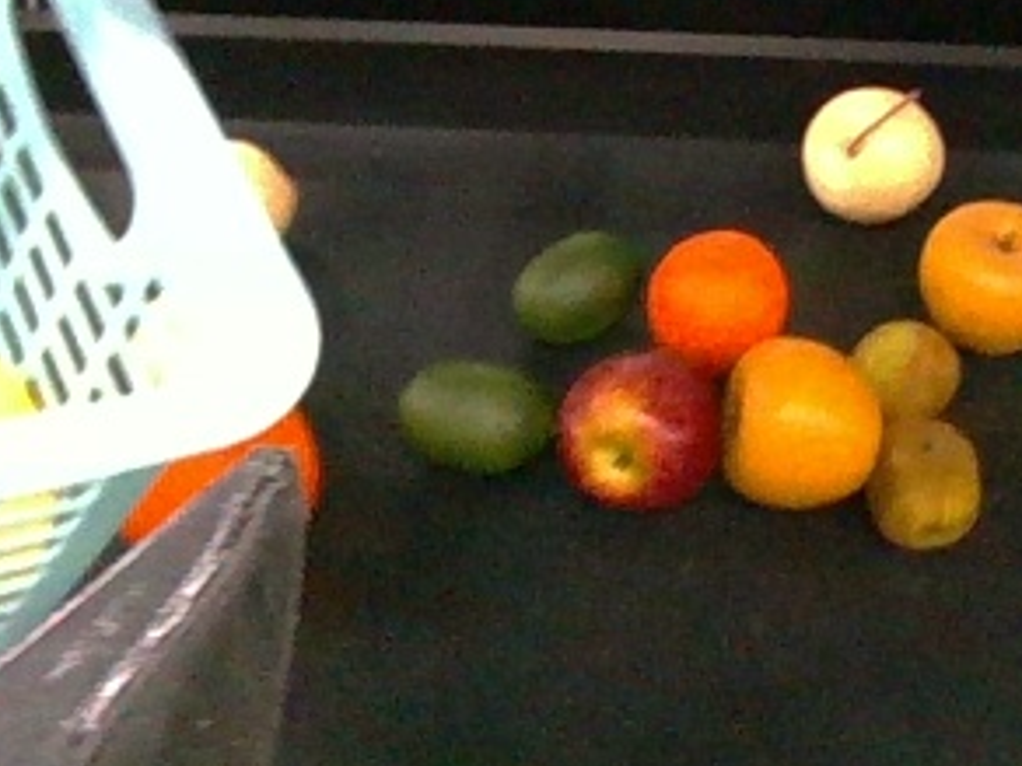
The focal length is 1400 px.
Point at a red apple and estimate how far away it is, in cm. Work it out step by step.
Position in the image: (645, 417)
Edge pixels: (558, 430), (719, 430)
Apparent span = 719 - 558 = 161 px
Actual span ≈ 7.8 cm
Depth = focal length * actual span / apparent span = 1400 * 7.8 / 161 = 67.8 cm
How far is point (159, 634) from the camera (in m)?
0.08
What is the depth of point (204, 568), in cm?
8.6
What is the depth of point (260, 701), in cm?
9.3
